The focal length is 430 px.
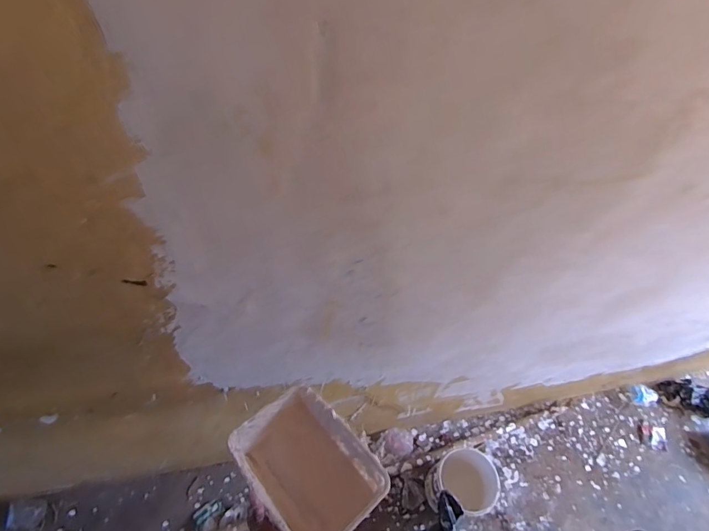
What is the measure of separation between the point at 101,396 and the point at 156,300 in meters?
0.344

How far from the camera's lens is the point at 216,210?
0.467 m

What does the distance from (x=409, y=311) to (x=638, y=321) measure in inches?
28.00

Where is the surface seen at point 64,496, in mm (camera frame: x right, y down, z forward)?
(-839, 669, 1228)

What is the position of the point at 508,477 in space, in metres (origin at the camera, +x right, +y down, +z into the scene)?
(0.502, 0.691, 1.400)

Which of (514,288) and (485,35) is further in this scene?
(514,288)

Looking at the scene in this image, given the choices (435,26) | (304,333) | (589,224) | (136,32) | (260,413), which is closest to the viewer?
(136,32)

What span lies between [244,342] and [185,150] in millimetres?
409

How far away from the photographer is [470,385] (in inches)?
47.75

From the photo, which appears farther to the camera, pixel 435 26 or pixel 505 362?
pixel 505 362

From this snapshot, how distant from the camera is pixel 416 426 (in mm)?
1470

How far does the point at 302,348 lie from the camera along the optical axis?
0.814 meters

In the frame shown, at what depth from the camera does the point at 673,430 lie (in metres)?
1.538

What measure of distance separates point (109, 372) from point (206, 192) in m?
0.461

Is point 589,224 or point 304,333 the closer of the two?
point 589,224

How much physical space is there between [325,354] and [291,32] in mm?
628

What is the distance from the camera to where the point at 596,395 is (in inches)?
62.08

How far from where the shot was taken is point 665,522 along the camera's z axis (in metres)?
1.371

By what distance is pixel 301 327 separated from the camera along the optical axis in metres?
0.730

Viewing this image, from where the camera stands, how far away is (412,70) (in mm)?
386

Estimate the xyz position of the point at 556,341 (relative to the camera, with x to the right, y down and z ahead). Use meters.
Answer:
(0.487, 0.184, 1.048)

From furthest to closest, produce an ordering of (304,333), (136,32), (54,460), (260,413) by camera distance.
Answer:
(54,460), (304,333), (260,413), (136,32)

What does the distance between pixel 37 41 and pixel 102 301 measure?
1.110 feet
